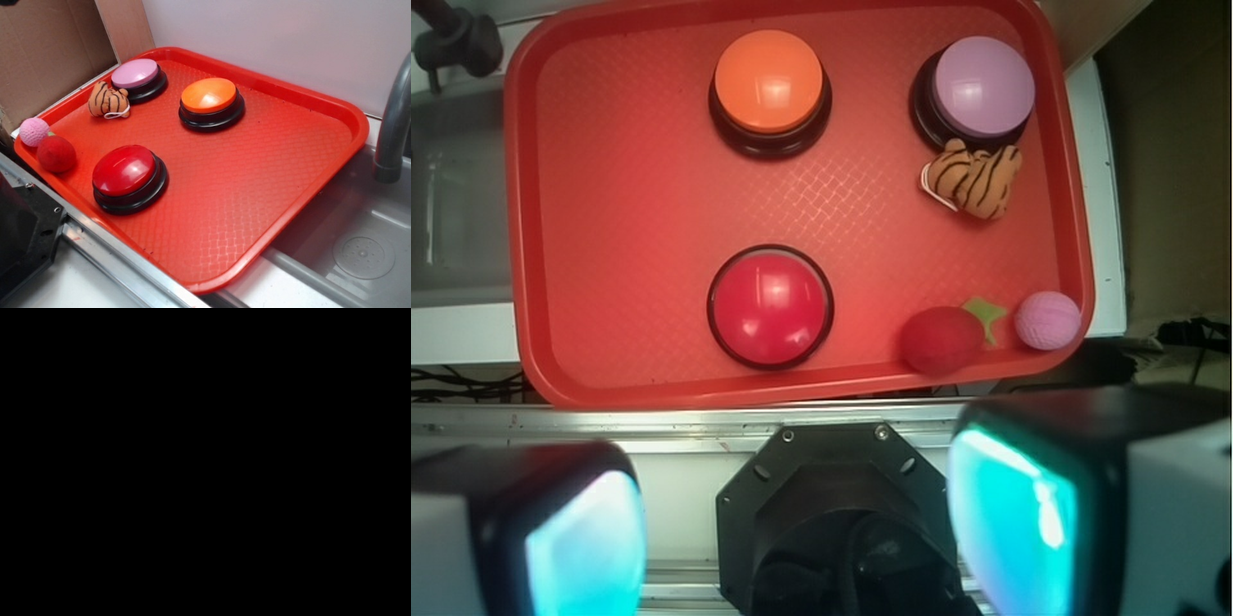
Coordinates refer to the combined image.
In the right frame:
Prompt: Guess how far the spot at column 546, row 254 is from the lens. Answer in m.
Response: 0.31 m

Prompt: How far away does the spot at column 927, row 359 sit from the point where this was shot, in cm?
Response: 28 cm

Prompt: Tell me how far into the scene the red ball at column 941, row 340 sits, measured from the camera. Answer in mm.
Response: 272 mm

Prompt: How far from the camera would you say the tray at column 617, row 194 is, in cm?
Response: 31 cm

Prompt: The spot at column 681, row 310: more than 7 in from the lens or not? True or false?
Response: true

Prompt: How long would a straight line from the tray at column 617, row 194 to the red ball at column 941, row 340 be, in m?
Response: 0.25 m

